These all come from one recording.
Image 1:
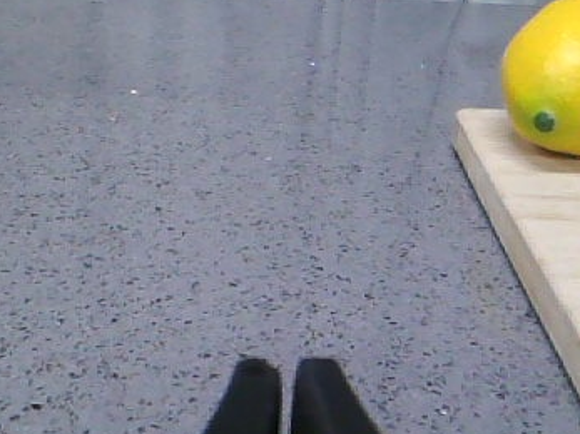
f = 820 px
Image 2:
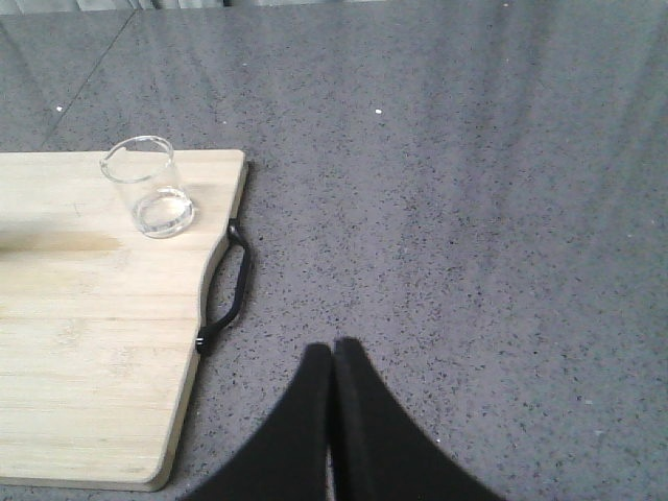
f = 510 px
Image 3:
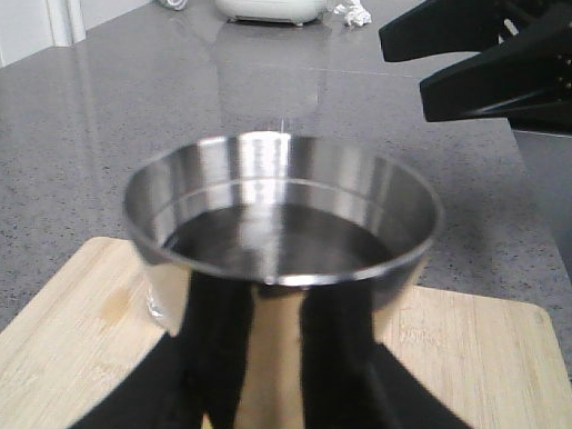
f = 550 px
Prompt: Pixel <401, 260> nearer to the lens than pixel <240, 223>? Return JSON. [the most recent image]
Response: {"estimate": true}

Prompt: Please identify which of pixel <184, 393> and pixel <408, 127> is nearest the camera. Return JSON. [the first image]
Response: {"estimate": "pixel <184, 393>"}

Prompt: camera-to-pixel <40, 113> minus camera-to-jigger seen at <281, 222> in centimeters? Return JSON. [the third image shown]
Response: {"estimate_cm": 46.6}

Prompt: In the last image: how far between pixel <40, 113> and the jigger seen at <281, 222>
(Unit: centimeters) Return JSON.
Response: {"estimate_cm": 54.4}

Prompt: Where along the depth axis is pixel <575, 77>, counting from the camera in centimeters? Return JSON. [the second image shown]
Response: {"estimate_cm": 52.4}

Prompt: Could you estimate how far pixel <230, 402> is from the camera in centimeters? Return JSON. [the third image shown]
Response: {"estimate_cm": 8.6}

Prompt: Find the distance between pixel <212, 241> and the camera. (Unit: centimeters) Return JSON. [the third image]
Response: {"estimate_cm": 10.2}

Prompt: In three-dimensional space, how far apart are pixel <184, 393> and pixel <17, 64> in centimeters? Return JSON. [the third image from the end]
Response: {"estimate_cm": 32.4}

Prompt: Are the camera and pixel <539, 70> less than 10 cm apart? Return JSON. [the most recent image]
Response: {"estimate": false}

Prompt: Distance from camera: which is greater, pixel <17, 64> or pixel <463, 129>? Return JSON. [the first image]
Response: {"estimate": "pixel <17, 64>"}

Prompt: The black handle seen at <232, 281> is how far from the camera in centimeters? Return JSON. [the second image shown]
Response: {"estimate_cm": 37.5}

